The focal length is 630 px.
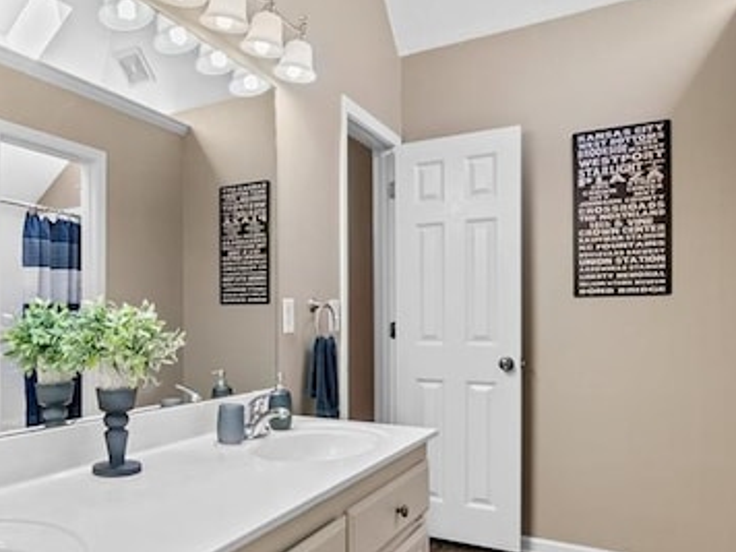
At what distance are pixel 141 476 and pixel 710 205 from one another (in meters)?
2.67

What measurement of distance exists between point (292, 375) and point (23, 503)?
4.53 feet

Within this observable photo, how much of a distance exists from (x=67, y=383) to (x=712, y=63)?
296 cm

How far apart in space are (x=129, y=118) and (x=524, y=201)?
218 cm

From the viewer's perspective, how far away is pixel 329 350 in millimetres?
2585

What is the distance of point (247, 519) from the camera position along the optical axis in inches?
41.5

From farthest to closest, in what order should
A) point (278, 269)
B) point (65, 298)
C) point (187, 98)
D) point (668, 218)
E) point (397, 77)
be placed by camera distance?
point (397, 77) → point (668, 218) → point (278, 269) → point (187, 98) → point (65, 298)

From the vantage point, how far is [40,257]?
53.1 inches

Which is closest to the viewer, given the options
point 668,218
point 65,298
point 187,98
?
point 65,298

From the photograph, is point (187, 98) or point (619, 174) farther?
point (619, 174)

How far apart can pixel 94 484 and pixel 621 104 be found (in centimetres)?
287

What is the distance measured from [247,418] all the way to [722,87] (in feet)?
8.18

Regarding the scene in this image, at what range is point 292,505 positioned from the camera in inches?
45.6

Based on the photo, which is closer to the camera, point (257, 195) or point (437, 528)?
point (257, 195)

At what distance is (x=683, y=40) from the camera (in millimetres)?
3140

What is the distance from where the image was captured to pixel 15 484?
121 centimetres

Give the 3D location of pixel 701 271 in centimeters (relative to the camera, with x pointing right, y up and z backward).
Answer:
(140, 0, -302)

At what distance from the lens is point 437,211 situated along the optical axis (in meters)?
3.35

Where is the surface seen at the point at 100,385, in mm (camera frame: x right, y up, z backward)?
(-606, -247, -1342)

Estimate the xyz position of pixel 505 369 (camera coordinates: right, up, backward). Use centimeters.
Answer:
(63, -46, -316)

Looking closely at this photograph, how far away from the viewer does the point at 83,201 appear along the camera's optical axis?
1.49 m

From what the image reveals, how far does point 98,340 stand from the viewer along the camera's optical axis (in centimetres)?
135

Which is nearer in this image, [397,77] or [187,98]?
[187,98]
